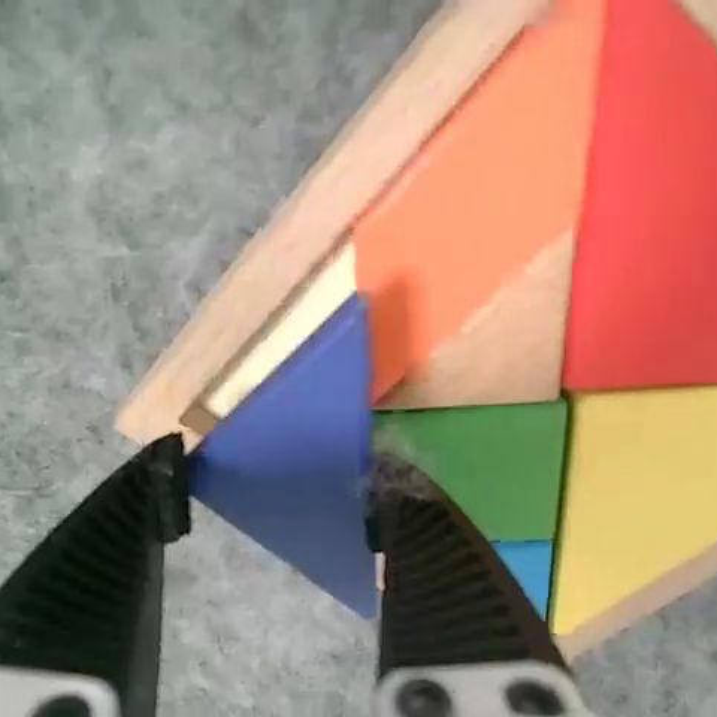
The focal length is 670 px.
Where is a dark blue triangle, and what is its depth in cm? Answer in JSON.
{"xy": [293, 450], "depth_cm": 11.9}
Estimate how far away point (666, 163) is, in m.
0.101
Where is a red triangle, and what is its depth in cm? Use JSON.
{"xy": [666, 224], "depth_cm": 10.5}
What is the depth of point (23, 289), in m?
0.130
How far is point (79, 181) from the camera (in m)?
0.118
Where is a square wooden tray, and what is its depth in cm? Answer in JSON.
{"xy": [315, 202], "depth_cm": 10.9}
